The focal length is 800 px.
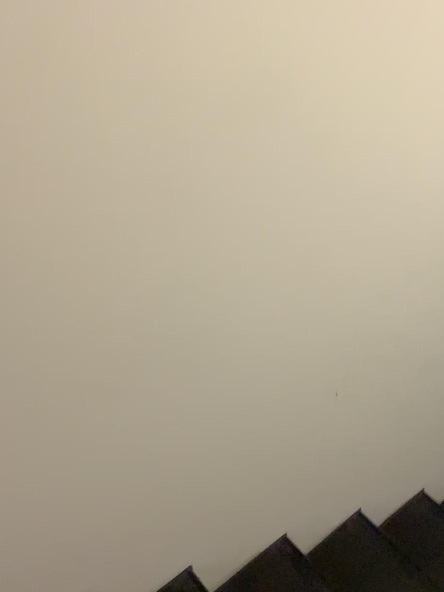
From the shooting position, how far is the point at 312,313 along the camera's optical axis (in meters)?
1.77

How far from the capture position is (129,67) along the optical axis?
1.19 meters

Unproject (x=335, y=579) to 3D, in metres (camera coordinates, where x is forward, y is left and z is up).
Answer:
(2.19, -0.31, -0.77)

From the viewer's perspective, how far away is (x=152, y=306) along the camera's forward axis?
1456 millimetres

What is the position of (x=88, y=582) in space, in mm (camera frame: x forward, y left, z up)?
(1720, 279, -603)

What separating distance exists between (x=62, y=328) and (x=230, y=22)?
574 millimetres

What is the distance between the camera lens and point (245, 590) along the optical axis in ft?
6.68

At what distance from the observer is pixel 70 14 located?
1101 millimetres

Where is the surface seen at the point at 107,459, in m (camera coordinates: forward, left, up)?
(1.58, 0.22, -0.32)

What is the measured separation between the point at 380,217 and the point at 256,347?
40 cm

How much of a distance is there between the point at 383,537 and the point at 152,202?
4.82ft

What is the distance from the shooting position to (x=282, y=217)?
1.56 meters

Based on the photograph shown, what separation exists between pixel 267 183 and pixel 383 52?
346 millimetres

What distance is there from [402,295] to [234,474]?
598mm

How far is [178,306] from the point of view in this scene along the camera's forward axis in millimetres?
1499

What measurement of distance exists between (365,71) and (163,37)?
48 cm

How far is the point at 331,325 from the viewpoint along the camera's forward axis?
1.83 m

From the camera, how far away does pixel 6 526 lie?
149cm
